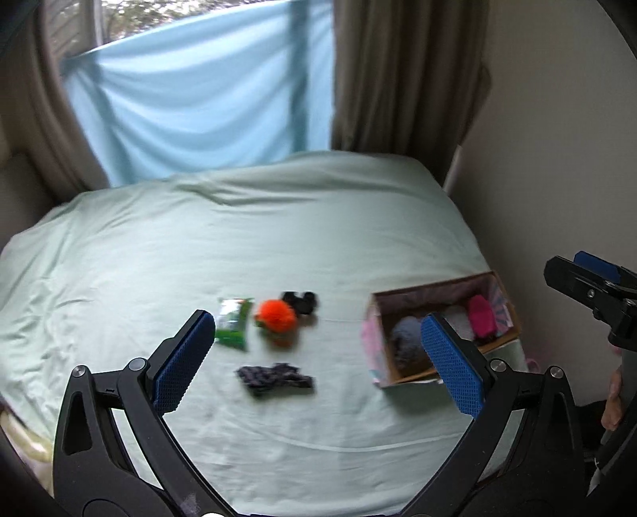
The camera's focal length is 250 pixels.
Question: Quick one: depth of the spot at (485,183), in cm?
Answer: Around 68.7 cm.

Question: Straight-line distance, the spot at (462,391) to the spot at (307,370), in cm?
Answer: Best guess: 39.5 cm.

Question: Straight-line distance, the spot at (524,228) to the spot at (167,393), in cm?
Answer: About 83.4 cm.

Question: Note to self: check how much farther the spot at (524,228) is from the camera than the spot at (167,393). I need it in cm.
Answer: Close to 47.8 cm.

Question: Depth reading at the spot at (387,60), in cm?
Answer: Close to 55.4 cm.

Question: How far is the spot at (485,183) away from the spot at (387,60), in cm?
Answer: 52.6 cm

